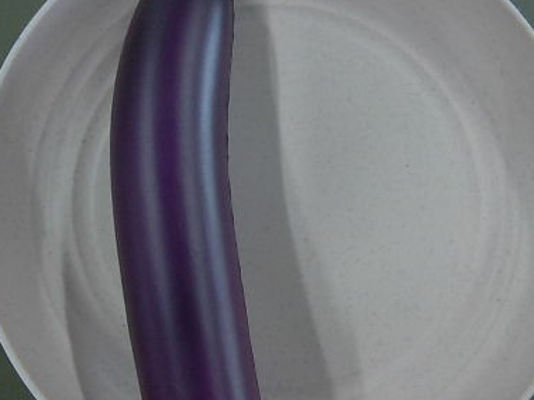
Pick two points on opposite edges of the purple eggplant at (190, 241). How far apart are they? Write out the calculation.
Real size ≈ 4.0 cm
Endpoints: (119, 248), (234, 237)
Apparent size = √((234 − 119)² + (248 − 237)²) = 116 px
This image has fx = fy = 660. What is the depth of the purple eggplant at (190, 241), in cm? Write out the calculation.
Depth = focal length × real size / apparent size = 660 × 4.0 / 116 = 22.8 cm
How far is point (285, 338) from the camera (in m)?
0.258
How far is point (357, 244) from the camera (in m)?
0.264
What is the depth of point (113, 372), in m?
0.248
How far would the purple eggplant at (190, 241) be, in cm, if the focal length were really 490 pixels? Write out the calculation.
Depth = focal length × real size / apparent size = 490 × 4.0 / 116 = 16.9 cm
